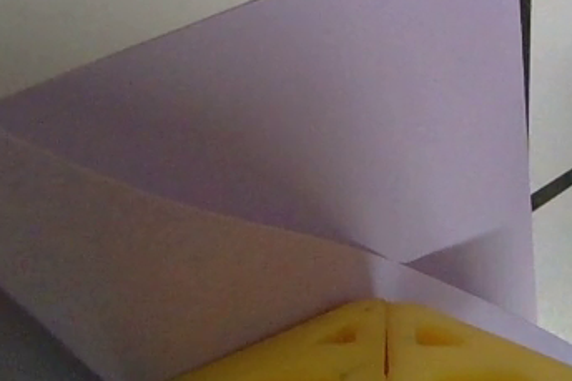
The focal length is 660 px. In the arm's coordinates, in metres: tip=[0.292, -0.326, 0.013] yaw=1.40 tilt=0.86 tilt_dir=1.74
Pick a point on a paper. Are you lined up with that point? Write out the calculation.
Paper: at (152, 286)
Where the gripper would land if it went straight down: (364, 325)
Offset right in the picture ≈ -0.032 m
Offset up in the picture ≈ 0.019 m
Picture right, in the arm's axes = (cos(yaw), sin(yaw)) = (cos(1.40), sin(1.40)) = (0.170, 0.985)
Picture up, in the arm's axes = (-sin(yaw), cos(yaw)) = (-0.985, 0.170)
Move = offset right × picture right + offset up × picture up = -0.032 × (0.170, 0.985) + 0.019 × (-0.985, 0.170) = (-0.024, -0.028) m
New position = tip + move = (0.292, -0.326) + (-0.024, -0.028) = (0.268, -0.354) m
Distance to move = √((-0.024)² + (-0.028)²) = 0.037 m
Lined up (within 0.02 m)? 0.037 ≥ 0.02, so no
